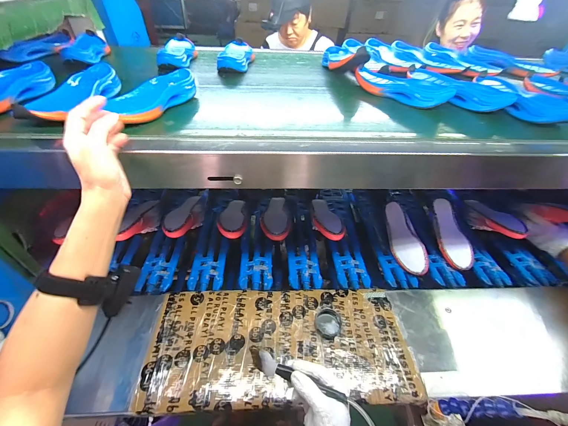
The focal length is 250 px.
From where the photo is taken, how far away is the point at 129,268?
0.372 meters

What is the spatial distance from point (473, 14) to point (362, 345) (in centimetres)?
139.5

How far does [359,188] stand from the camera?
3.319 ft

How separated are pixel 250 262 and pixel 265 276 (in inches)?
2.59

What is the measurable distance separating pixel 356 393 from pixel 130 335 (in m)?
0.691

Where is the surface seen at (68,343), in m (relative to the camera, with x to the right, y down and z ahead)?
(-0.250, 0.151, 0.294)

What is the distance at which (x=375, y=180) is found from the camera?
3.387 feet

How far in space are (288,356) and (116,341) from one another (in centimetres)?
57.8

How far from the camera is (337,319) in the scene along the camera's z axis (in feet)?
1.949

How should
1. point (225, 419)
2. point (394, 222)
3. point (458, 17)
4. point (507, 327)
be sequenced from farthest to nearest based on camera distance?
1. point (458, 17)
2. point (507, 327)
3. point (394, 222)
4. point (225, 419)

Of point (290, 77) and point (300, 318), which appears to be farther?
point (290, 77)

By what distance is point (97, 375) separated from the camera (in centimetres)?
73.2

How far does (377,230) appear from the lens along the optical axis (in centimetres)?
84.9

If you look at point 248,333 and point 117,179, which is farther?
point 248,333

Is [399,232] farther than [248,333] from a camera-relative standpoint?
Yes

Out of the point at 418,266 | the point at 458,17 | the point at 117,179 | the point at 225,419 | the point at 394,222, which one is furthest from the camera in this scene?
the point at 458,17

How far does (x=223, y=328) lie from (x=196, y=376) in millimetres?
101

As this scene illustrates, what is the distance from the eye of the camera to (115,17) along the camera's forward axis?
903mm

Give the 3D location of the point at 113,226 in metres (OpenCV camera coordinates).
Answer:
(-0.222, 0.018, 0.330)

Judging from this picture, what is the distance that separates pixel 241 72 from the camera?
2.346 ft

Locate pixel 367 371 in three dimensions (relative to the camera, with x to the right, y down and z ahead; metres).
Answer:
(0.175, 0.331, 0.530)

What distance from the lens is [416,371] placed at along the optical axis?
53.3 cm

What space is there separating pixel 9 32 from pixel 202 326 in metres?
0.809
